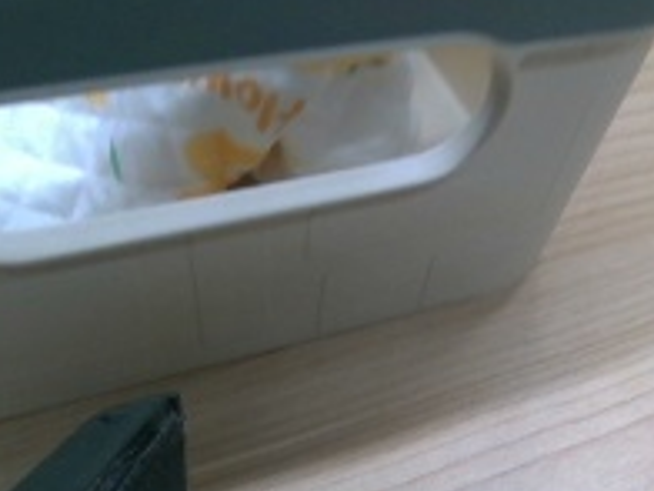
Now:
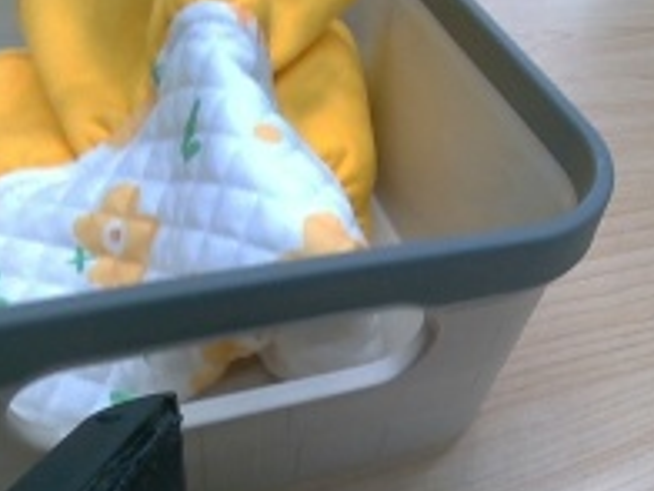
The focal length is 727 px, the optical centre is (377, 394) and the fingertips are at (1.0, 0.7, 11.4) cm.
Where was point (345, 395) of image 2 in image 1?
[384, 196]
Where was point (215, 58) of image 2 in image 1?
out of view
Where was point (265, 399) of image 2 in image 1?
[275, 198]
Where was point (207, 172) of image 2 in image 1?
out of view
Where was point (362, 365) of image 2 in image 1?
[405, 156]
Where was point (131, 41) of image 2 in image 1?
out of view
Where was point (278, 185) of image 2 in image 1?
out of view
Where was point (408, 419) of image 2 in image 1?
[461, 248]
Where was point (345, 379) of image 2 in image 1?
[383, 174]
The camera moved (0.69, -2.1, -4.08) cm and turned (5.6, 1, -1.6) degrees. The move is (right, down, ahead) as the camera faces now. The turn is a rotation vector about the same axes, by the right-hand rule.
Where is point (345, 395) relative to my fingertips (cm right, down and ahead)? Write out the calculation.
Same point in image 1: (384, 196)
Lens distortion: small
Corrected for the turn = (384, 196) rotated by (-5.6, -1, 1.6) degrees = (376, 271)
Disparity in y = 271 − 395 = -124 px
Pixels from centre = 271 − 394 = -123 px
Depth = (focal length × move down − pixels from centre × move ahead) / disparity = (727 × (-2.1) − (-123) × (-4.08)) / (-124) = (-1526.7 − 501.84) / (-124) = -2028.54 / (-124) = 16.4 cm
Right of the camera = (x − centre x) × depth / focal length = (345 − 377) × 16.4 / 727 = -0.7 cm
Down from the camera = (y − centre y) × depth / focal length = (395 − 394) × 16.4 / 727 = 0.0 cm
From the fingertips = (right, down, depth) − fingertips = (-0.7, 0.0, 16.4) − (1.0, 0.7, 11.4) = (-1.7, -0.7, 5.0) cm
Between the fingers? no
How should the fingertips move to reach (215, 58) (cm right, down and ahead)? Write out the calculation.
Same point in image 1: out of view, so can't triangulate
Depth ≈ 17.5 cm
Right of the camera = (x − centre x) × depth / focal length = (215 − 377) × 17.5 / 727 = -3.9 cm
Down from the camera = (y − centre y) × depth / focal length = (58 − 394) × 17.5 / 727 = -8.1 cm
From the fingertips = (right, down, depth) − fingertips = (-3.9, -8.1, 17.5) − (1.0, 0.7, 11.4) = (-4.9, -8.8, 6.1) cm
Between the fingers? no
